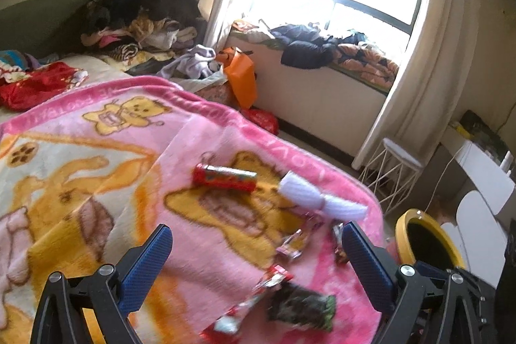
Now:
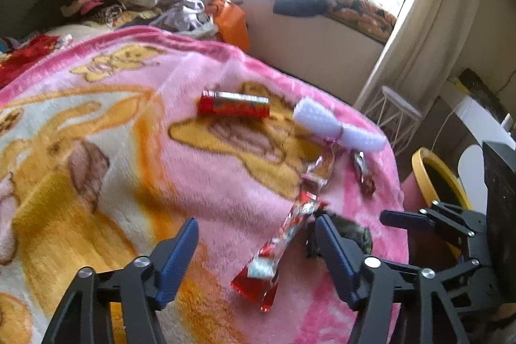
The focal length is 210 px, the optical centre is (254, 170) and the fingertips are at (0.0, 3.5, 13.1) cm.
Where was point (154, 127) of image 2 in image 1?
[151, 196]
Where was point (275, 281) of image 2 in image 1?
[237, 336]
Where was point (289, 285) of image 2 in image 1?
[252, 339]
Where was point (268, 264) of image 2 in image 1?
[232, 322]
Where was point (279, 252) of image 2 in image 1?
[242, 314]
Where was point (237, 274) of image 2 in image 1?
[207, 326]
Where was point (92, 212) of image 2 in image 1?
[97, 261]
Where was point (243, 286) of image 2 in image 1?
[211, 336]
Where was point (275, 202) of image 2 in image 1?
[248, 272]
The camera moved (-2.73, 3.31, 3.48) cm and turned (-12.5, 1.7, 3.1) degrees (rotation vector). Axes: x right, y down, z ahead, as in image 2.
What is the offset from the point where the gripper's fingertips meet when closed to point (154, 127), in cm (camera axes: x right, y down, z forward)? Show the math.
Same point in image 1: (151, 196)
Lens distortion: too large to triangulate
Depth ≈ 19.8 cm
Right of the camera ≈ -10.5 cm
Down from the camera ≈ -4.4 cm
Offset = (right, down, depth) - fingertips = (-10.5, -4.4, 19.8) - (0.0, 3.5, 13.1) = (-10.5, -7.9, 6.7) cm
Would the fingertips close on that exact spot? no
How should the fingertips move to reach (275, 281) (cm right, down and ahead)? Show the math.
Same point in image 1: (237, 336)
Lens distortion: too large to triangulate
Depth ≈ 13.3 cm
Right of the camera ≈ 1.5 cm
Down from the camera ≈ 7.9 cm
Offset = (right, down, depth) - fingertips = (1.5, 7.9, 13.3) - (0.0, 3.5, 13.1) = (1.5, 4.4, 0.2) cm
Would the fingertips close on that exact spot? no
